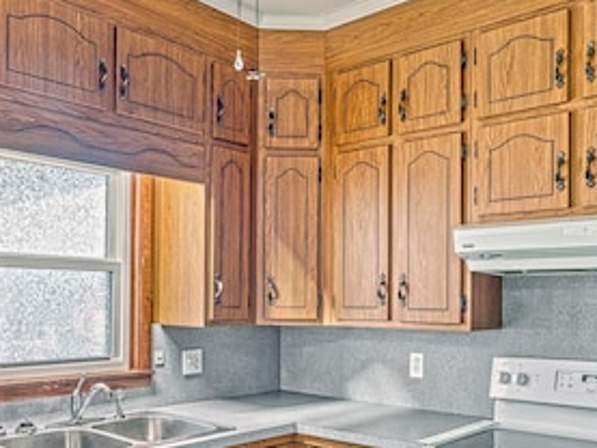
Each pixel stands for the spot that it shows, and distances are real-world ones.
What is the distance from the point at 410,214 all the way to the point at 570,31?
0.84 metres

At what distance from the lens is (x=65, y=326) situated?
2.78 metres

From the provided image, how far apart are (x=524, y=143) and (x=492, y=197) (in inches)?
8.5

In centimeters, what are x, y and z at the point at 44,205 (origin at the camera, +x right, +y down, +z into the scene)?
(-101, -7, 275)

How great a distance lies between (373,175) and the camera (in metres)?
3.03

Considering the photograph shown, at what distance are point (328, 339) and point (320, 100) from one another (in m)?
1.12

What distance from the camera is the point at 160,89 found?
8.94ft

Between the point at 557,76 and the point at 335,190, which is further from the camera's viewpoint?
the point at 335,190

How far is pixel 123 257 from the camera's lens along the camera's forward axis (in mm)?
3017

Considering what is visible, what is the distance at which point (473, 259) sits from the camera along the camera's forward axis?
260 centimetres

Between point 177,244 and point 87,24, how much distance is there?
3.18 feet

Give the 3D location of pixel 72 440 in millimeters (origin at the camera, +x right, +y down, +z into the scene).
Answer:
(-834, 797, 2474)

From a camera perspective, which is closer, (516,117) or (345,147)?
(516,117)

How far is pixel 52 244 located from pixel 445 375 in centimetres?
173

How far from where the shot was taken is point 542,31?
262 cm

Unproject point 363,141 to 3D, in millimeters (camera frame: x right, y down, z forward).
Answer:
(266, -341, 3082)

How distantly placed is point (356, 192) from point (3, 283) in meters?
1.49

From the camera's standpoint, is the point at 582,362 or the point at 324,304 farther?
the point at 324,304

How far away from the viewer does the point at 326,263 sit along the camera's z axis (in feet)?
10.2

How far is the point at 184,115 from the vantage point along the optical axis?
2.82m

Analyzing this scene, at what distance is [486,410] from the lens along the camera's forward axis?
9.50ft
